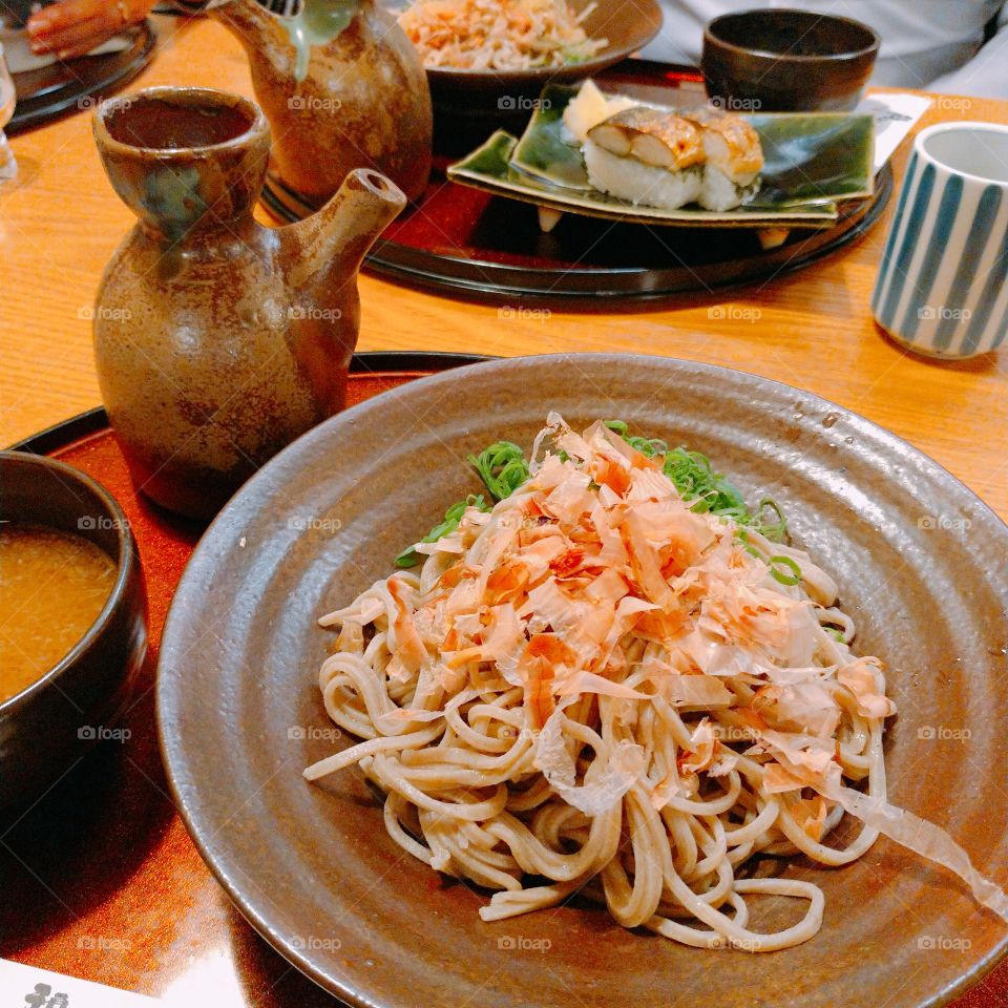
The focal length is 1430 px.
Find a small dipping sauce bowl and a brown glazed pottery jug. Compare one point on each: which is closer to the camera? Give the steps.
Small dipping sauce bowl: at (786, 62), depth ≈ 68.2 cm
Brown glazed pottery jug: at (219, 295), depth ≈ 47.2 cm
Comparison: 47.2 < 68.2
Closer: brown glazed pottery jug
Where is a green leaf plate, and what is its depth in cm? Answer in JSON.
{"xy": [781, 197], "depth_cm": 64.4}
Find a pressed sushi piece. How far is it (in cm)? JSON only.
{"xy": [646, 158], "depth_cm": 61.6}
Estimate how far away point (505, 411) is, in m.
0.501
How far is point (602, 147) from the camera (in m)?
0.627
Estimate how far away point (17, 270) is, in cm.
62.5
